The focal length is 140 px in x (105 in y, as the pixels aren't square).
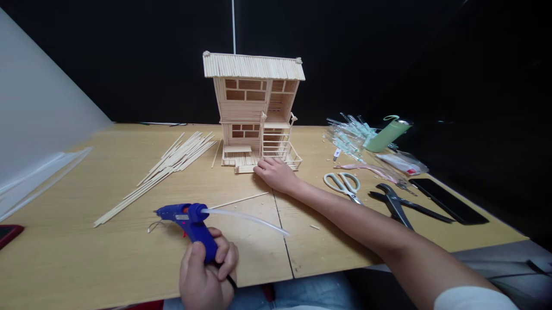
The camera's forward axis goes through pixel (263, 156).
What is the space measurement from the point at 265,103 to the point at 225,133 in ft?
0.542

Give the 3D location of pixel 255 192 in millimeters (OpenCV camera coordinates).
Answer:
(-21, 124, 353)

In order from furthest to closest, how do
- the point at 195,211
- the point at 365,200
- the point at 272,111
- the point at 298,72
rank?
the point at 272,111
the point at 365,200
the point at 298,72
the point at 195,211

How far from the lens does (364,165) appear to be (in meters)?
0.487

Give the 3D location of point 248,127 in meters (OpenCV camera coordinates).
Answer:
(-0.044, -0.116, 0.411)

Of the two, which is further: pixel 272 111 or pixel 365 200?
pixel 272 111

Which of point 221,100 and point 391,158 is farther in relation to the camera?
point 391,158

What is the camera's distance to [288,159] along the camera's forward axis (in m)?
0.472

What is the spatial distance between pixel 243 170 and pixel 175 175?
0.188 m

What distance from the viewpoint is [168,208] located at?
0.216 meters

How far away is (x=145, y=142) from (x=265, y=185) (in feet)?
1.667

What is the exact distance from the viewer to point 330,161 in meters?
0.484

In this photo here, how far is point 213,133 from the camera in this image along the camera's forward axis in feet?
1.886

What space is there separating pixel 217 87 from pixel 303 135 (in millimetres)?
426

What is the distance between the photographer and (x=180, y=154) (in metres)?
0.452

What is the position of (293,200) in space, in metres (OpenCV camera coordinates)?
(0.075, 0.148, 0.345)

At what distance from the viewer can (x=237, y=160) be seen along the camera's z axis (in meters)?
0.449

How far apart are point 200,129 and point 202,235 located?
1.756 feet

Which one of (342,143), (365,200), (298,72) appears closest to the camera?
(298,72)

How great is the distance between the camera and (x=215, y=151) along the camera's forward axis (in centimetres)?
47.6

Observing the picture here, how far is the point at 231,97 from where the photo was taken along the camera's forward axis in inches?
15.89

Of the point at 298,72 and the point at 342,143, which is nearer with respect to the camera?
the point at 298,72

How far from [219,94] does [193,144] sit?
280 millimetres
